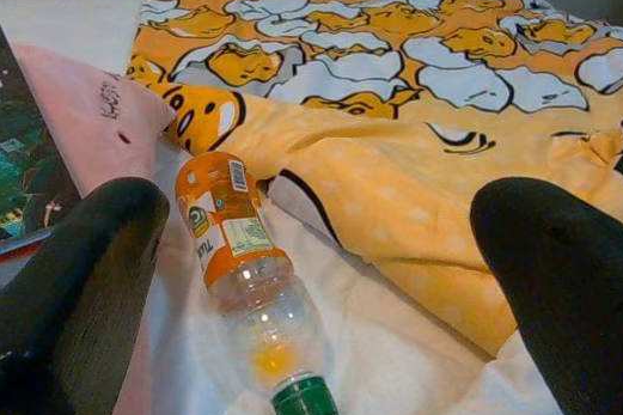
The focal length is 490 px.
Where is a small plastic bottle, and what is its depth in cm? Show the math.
Pixel: (249, 288)
Endpoints: (219, 312), (299, 279)
Apparent size = sqrt((299 - 219)^2 + (312 - 279)^2) = 87 px
Real size: about 5.2 cm
Distance = focal length * real size / apparent size = 490 * 5.2 / 87 = 29.3 cm
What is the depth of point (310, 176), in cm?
35.8
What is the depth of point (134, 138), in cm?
31.4
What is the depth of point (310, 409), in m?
0.24
